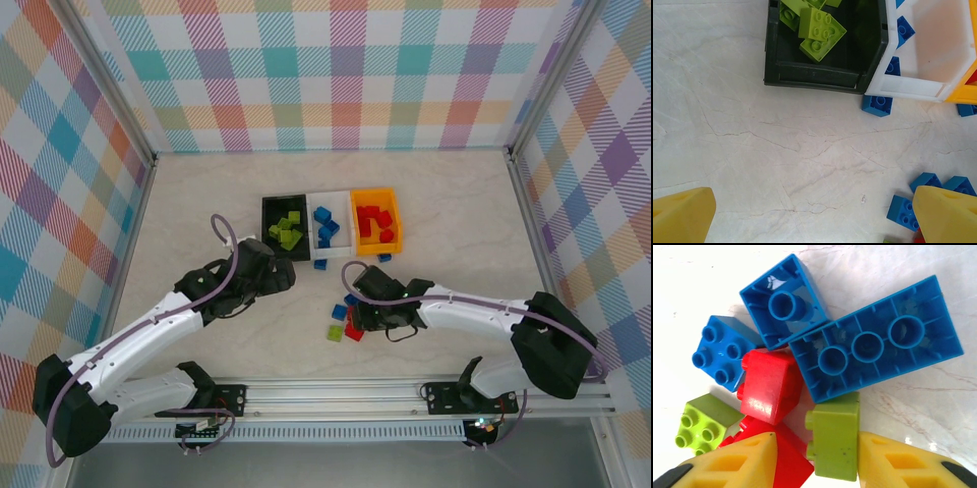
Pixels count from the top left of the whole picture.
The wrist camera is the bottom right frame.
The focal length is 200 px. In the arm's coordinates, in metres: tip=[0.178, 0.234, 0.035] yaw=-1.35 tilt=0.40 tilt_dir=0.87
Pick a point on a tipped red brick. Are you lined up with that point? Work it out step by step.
Tipped red brick: pixel (768, 386)
Where the gripper would land: (815, 442)
Offset right in the image ≈ -0.022 m
Offset up in the image ≈ 0.026 m
Image right, in the arm's axes = (cos(yaw), sin(yaw)) = (cos(-1.35), sin(-1.35)) = (0.219, -0.976)
Image up, in the arm's axes = (-sin(yaw), cos(yaw)) = (0.976, 0.219)
Move = offset right × image right + offset up × image up = -0.022 × (0.219, -0.976) + 0.026 × (0.976, 0.219) = (0.021, 0.027) m
Goal = tip + move = (0.178, 0.234) + (0.021, 0.027) = (0.199, 0.261) m
Length of the move = √(0.021² + 0.027²) = 0.034 m
Lined up (within 0.02 m)? 0.034 ≥ 0.02, so no
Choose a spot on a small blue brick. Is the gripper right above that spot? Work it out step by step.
Small blue brick: pixel (784, 300)
Where the gripper would land: (815, 442)
Offset right in the image ≈ -0.019 m
Offset up in the image ≈ 0.067 m
Image right, in the arm's axes = (cos(yaw), sin(yaw)) = (cos(-1.35), sin(-1.35)) = (0.219, -0.976)
Image up, in the arm's axes = (-sin(yaw), cos(yaw)) = (0.976, 0.219)
Move = offset right × image right + offset up × image up = -0.019 × (0.219, -0.976) + 0.067 × (0.976, 0.219) = (0.061, 0.033) m
Goal = tip + move = (0.178, 0.234) + (0.061, 0.033) = (0.239, 0.267) m
Length of the move = √(0.061² + 0.033²) = 0.069 m
Lined up (within 0.02 m)? 0.069 ≥ 0.02, so no
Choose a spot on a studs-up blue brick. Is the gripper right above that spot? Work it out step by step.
Studs-up blue brick: pixel (721, 354)
Where the gripper would land: (815, 442)
Offset right in the image ≈ -0.056 m
Offset up in the image ≈ 0.040 m
Image right, in the arm's axes = (cos(yaw), sin(yaw)) = (cos(-1.35), sin(-1.35)) = (0.219, -0.976)
Image up, in the arm's axes = (-sin(yaw), cos(yaw)) = (0.976, 0.219)
Move = offset right × image right + offset up × image up = -0.056 × (0.219, -0.976) + 0.040 × (0.976, 0.219) = (0.027, 0.063) m
Goal = tip + move = (0.178, 0.234) + (0.027, 0.063) = (0.205, 0.297) m
Length of the move = √(0.027² + 0.063²) = 0.069 m
Lined up (within 0.02 m)? 0.069 ≥ 0.02, so no
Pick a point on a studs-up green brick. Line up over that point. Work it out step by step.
Studs-up green brick: pixel (701, 424)
Where the gripper would land: (815, 442)
Offset right in the image ≈ -0.077 m
Offset up in the image ≈ -0.004 m
Image right, in the arm's axes = (cos(yaw), sin(yaw)) = (cos(-1.35), sin(-1.35)) = (0.219, -0.976)
Image up, in the arm's axes = (-sin(yaw), cos(yaw)) = (0.976, 0.219)
Move = offset right × image right + offset up × image up = -0.077 × (0.219, -0.976) + (-0.004) × (0.976, 0.219) = (-0.021, 0.074) m
Goal = tip + move = (0.178, 0.234) + (-0.021, 0.074) = (0.157, 0.308) m
Length of the move = √((-0.021)² + 0.074²) = 0.077 m
Lined up before moving (within 0.02 m)? 0.077 ≥ 0.02, so no
